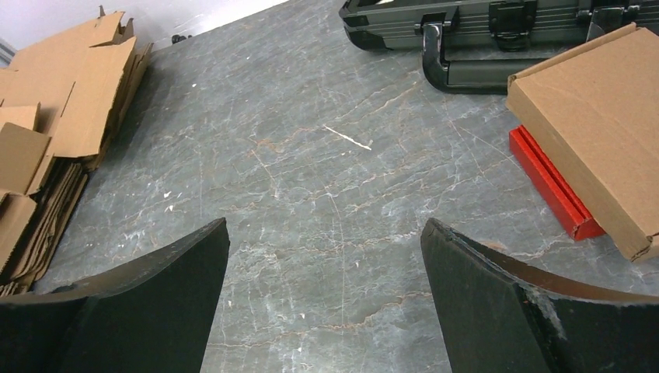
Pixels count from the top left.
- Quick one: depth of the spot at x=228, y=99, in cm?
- about 45.7 cm
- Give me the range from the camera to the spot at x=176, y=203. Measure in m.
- about 0.389 m
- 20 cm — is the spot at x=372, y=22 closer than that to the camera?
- no
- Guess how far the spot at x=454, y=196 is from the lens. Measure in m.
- about 0.259 m
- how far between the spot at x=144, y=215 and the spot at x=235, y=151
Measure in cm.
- about 13.6 cm
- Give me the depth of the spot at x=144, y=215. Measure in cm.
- about 40.2 cm
